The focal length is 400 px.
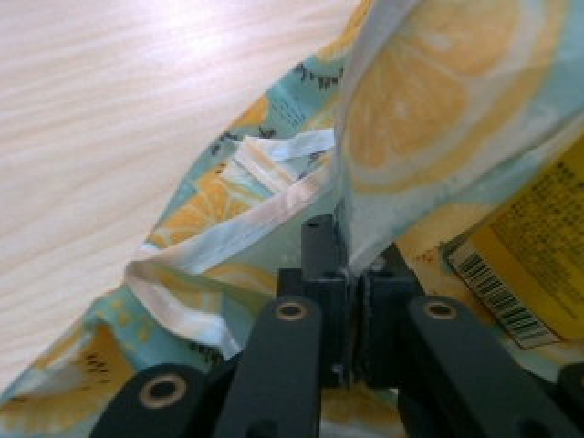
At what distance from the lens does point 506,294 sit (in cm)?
12.4

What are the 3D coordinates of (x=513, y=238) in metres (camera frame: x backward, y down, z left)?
(-0.110, 0.005, -0.063)

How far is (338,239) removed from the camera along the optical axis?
94 mm

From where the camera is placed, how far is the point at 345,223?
0.292ft

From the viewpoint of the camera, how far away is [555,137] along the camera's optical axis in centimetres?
6.3

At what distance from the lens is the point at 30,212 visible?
0.525 ft

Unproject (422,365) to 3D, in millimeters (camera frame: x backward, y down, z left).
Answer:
(-64, 24, -21)

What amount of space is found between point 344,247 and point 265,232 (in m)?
0.048

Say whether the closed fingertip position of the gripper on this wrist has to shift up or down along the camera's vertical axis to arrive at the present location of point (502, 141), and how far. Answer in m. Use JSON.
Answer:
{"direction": "up", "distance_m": 0.021}

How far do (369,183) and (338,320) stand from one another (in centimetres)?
2.9

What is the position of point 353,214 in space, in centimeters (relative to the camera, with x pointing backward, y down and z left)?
(-8.5, -0.1, -1.3)

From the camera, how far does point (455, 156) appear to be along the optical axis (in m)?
0.070

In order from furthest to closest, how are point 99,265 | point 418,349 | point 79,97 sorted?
point 79,97 > point 99,265 > point 418,349

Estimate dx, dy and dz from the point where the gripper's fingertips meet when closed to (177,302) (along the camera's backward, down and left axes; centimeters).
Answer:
(-0.9, 1.8, 4.9)

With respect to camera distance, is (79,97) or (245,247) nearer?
(245,247)

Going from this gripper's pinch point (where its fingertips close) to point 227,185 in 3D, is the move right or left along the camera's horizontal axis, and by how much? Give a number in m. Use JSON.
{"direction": "left", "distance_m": 0.040}

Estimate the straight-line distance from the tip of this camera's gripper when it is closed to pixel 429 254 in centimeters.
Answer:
4.4

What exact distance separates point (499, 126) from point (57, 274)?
152 mm

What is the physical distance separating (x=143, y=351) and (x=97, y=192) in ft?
0.270

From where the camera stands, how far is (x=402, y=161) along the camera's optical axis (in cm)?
7.6

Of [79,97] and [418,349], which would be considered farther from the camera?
[79,97]

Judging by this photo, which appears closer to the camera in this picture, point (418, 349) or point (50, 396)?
point (418, 349)

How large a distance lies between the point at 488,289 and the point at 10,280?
0.170m

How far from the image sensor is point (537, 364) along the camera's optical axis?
4.44 inches

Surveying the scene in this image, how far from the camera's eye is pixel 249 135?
17.2cm

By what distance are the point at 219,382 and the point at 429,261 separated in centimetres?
9.6

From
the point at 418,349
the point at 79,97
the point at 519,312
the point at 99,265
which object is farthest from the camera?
the point at 79,97
